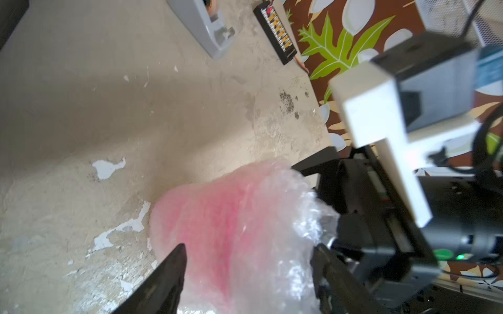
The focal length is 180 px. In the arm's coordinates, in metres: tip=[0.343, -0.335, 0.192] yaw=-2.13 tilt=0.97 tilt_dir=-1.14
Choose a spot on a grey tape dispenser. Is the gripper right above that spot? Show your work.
Grey tape dispenser: pixel (201, 27)
Spot straight below the gripper: (164, 229)
Error right in the picture ≈ 0.010 m
Error up in the picture ≈ 0.293 m
Picture right, in the arm's axes = (cos(yaw), sin(yaw)) = (cos(-2.13), sin(-2.13)) = (-0.531, -0.848)
Picture up, in the arm's axes = (-sin(yaw), cos(yaw)) = (0.848, -0.531)
Move = error right × picture right + error up × picture up = 0.010 × (-0.531, -0.848) + 0.293 × (0.848, -0.531) = (0.243, -0.164) m
New position = tip + move = (0.343, -0.335) + (0.243, -0.164) = (0.586, -0.499) m
Length of the move = √(0.243² + (-0.164)²) = 0.293 m
Lined up (within 0.02 m)? 0.293 ≥ 0.02, so no
